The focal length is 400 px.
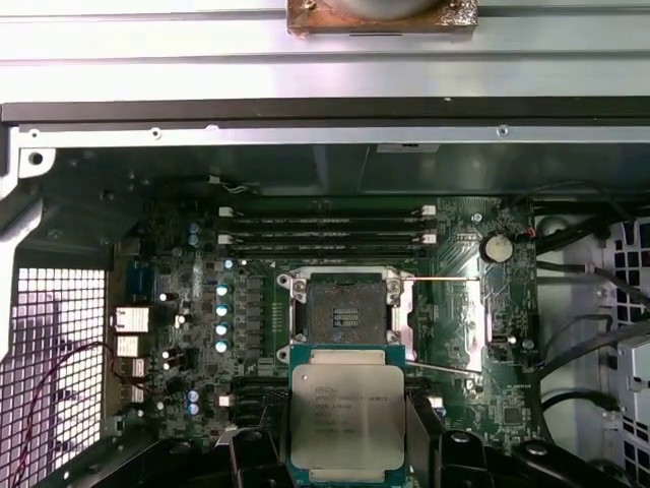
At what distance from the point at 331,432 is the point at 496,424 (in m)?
0.20

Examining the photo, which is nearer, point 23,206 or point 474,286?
point 23,206

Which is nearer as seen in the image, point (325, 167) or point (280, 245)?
point (325, 167)

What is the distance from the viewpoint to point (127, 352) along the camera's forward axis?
0.28m

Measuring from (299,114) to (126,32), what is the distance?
0.870 feet

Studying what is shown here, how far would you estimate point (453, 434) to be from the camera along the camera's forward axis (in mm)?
111

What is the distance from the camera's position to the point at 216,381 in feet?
0.98

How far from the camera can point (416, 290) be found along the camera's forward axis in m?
0.30

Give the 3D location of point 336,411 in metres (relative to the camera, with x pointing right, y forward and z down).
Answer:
(0.005, 0.151, 0.061)

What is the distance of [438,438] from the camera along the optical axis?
11.3cm

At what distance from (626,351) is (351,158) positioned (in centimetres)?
18.5

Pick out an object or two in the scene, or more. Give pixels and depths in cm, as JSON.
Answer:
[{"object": "cpu cover", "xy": [453, 325], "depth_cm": 29.9}, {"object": "green motherboard", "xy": [173, 304], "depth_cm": 30.5}]

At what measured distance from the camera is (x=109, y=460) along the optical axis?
26.1cm

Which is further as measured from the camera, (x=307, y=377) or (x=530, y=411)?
(x=530, y=411)

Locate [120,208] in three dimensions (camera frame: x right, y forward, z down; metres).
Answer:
(-0.121, 0.240, -0.024)

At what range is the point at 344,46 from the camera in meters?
0.33

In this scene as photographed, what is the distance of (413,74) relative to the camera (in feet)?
1.07

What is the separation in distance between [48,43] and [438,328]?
392 mm
